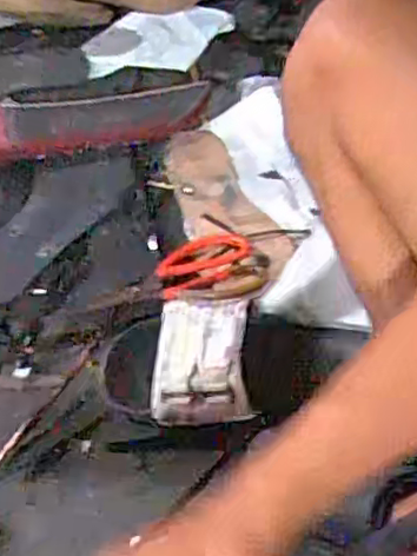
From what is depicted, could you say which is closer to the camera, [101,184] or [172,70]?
[101,184]

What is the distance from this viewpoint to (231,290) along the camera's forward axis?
66.5cm

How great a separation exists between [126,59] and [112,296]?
0.326 metres

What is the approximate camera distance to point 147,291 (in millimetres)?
668

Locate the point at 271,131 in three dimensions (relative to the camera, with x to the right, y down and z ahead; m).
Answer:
(0.064, -0.149, 0.778)

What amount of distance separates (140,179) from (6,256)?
160 mm

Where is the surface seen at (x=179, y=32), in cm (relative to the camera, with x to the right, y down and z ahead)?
(-3.5, -28.0, 87.7)

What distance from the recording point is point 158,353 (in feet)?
2.066

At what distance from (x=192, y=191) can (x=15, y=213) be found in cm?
17.9

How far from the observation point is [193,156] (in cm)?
77.7

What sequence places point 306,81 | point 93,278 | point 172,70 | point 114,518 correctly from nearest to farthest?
point 306,81 → point 114,518 → point 93,278 → point 172,70

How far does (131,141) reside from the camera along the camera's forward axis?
77.5cm

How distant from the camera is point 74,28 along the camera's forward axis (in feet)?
2.938

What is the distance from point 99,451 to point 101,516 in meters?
0.056

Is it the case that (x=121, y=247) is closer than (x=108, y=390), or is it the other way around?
(x=108, y=390)

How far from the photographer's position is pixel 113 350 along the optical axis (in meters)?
0.651

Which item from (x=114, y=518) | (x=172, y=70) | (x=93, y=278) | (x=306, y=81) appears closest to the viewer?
(x=306, y=81)

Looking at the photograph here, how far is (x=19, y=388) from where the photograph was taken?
2.108 ft

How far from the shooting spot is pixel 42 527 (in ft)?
1.897

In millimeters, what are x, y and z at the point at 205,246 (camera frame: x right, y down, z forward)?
(-3, -29, 705)

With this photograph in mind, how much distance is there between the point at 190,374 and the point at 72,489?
14.0cm

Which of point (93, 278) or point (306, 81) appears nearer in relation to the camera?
point (306, 81)

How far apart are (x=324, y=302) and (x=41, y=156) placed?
0.322m
